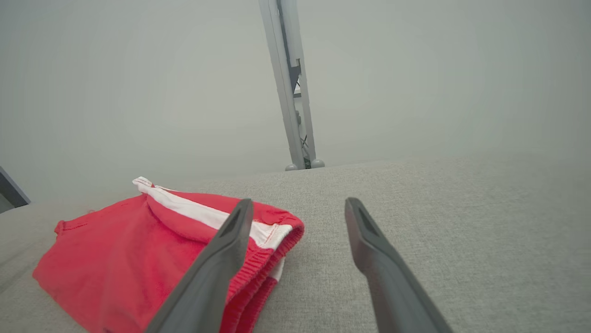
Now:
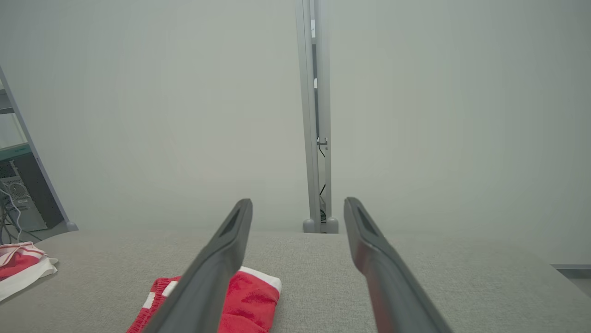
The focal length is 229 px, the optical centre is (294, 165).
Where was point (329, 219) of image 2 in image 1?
[314, 162]
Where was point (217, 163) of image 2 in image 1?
[177, 112]
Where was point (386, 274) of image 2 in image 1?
on the gripper
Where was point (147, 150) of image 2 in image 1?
[93, 107]
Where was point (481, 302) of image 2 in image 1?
[506, 214]
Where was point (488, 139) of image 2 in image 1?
[490, 43]
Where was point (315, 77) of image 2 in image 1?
out of view
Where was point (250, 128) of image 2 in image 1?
[206, 62]
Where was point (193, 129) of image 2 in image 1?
[139, 72]
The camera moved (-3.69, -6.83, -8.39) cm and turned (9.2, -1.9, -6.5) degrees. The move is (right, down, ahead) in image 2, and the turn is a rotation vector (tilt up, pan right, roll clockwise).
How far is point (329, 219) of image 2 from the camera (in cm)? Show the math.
Match in image 1: (314, 162)
Lens distortion: small
Corrected for the turn = (314, 162) rotated by (-9.2, 1.9, 6.5) degrees = (320, 202)
Disparity in y = 202 - 219 = -17 px
Pixels from centre = 202 - 165 = 37 px
Depth = (focal length * move down - pixels from centre * move ahead) / disparity = (229 * (-6.83) - 37 * (-8.39)) / (-17) = (-1564.07 - (-310.43)) / (-17) = -1253.64 / (-17) = 73.7 cm
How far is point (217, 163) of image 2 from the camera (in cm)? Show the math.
Match in image 1: (177, 112)
Lens distortion: small
Corrected for the turn = (177, 112) rotated by (-9.2, 1.9, 6.5) degrees = (194, 138)
Disparity in y = 138 - 163 = -25 px
Pixels from centre = 138 - 165 = -27 px
Depth = (focal length * move down - pixels from centre * move ahead) / disparity = (229 * (-6.83) - (-27) * (-8.39)) / (-25) = (-1564.07 - 226.53) / (-25) = -1790.6 / (-25) = 71.6 cm
